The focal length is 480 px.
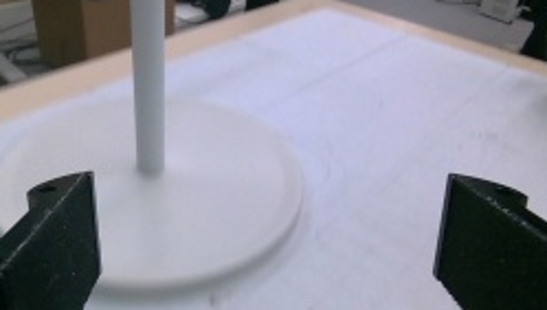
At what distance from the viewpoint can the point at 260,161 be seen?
0.345 m

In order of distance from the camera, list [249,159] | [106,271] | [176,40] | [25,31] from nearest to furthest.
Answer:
[106,271] → [249,159] → [176,40] → [25,31]

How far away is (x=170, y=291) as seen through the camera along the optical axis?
0.243 meters

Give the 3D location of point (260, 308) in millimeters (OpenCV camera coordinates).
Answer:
(-7, 82, 250)

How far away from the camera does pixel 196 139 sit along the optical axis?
358mm

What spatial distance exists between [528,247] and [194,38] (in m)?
0.556

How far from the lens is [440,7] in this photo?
3.231 meters

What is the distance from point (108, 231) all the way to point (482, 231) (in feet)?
0.720

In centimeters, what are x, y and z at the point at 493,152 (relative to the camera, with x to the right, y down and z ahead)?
(18.1, -0.1, 41.8)

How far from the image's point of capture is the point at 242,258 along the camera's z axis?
26.3 cm

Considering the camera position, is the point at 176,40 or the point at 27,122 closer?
the point at 27,122

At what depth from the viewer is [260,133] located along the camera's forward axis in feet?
1.238

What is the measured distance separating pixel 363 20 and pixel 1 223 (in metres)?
0.547

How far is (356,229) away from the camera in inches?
12.33

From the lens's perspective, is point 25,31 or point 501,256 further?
point 25,31

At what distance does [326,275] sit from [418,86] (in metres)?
0.301

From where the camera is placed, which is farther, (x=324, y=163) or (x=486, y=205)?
(x=324, y=163)

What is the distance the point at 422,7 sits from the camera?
10.478 ft

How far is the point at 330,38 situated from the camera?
0.603m

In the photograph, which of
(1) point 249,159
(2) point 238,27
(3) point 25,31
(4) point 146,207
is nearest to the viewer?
(4) point 146,207

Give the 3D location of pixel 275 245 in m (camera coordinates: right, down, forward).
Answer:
(0.001, 0.055, 0.291)

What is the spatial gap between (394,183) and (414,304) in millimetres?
112

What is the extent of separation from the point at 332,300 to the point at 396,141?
0.625 feet
